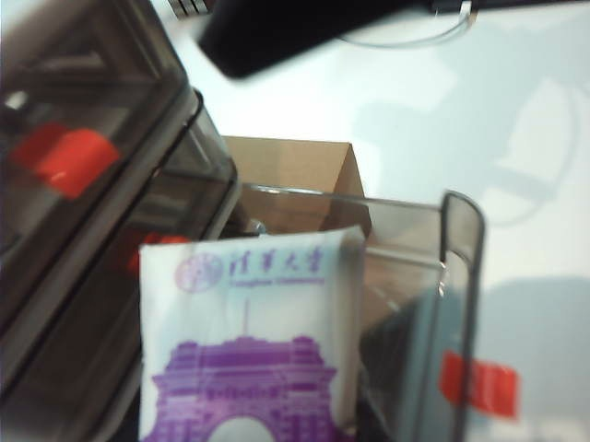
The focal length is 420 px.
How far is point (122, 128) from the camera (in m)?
0.131
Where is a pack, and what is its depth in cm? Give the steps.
Position in the image: (249, 354)
Edges: (143, 334), (358, 334)
Size in pixels = 358 - 143 = 215 px
Physical size ≈ 4.4 cm
Depth = focal length · physical size / size in pixels = 420 · 4.4 / 215 = 8.6 cm
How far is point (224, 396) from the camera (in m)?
0.081
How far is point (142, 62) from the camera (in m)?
0.135
